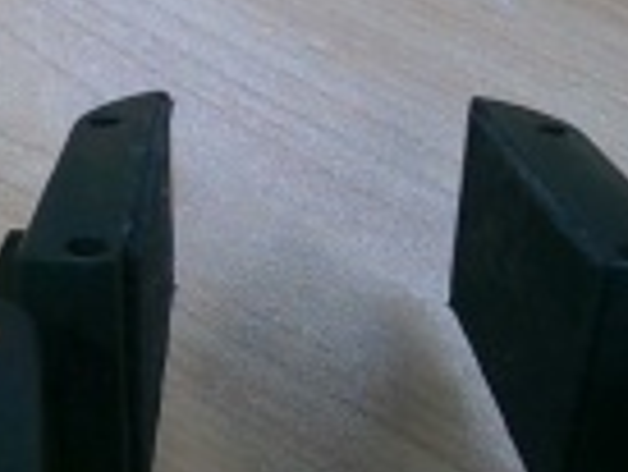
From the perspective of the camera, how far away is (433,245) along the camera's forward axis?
0.411ft

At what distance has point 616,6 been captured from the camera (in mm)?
141

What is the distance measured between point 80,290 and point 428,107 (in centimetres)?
7.3

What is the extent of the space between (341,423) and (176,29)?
0.058 meters

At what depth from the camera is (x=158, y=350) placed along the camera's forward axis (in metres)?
0.086

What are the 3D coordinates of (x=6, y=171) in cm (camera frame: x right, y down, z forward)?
(-4.0, -0.8, 12.5)

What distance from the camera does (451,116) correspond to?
5.22 inches

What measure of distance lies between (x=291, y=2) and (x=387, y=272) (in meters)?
0.042

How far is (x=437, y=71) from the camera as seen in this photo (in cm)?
13.5

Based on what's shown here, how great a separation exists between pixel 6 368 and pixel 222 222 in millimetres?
62

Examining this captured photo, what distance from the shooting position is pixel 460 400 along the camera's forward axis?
0.118 metres

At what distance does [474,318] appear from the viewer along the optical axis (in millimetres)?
103

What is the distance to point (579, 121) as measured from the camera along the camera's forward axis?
133 mm

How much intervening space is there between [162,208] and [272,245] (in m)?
0.034

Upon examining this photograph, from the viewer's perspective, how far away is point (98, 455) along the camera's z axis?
2.97 inches

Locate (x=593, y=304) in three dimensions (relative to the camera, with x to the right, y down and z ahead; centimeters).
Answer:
(2.0, 0.5, 7.3)

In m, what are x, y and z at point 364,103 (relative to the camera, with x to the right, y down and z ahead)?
(0.006, -0.018, 0.132)
